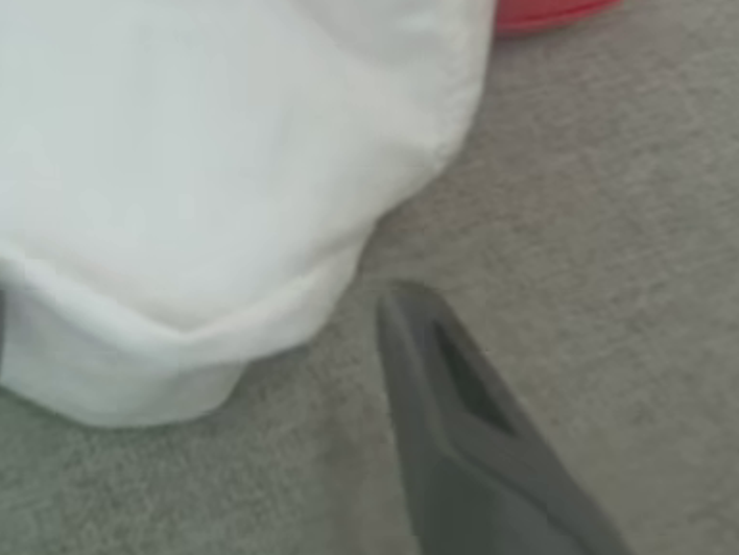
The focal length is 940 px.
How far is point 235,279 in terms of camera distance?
4.11 inches

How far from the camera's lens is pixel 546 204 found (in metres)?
0.149

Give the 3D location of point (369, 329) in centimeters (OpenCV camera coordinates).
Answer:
(0.0, 0.7, 12.6)

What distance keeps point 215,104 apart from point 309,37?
0.015 meters

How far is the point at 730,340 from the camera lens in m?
0.143

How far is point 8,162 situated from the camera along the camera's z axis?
10.2cm

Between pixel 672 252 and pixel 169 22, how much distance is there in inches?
3.32

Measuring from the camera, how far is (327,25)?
11.5 cm

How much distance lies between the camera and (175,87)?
10.8cm

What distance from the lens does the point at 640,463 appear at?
0.128 meters

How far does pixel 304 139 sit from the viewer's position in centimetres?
11.1

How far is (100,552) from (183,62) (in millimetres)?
58

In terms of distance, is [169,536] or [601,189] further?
[601,189]

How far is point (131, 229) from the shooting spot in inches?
4.06

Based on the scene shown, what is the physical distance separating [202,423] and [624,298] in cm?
6.6

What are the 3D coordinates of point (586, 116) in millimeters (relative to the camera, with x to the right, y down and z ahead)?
(35, -27, 164)

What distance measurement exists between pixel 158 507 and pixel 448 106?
0.198ft

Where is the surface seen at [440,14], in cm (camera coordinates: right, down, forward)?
(0.8, -3.2, 11.7)

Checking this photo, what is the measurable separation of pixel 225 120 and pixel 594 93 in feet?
0.266
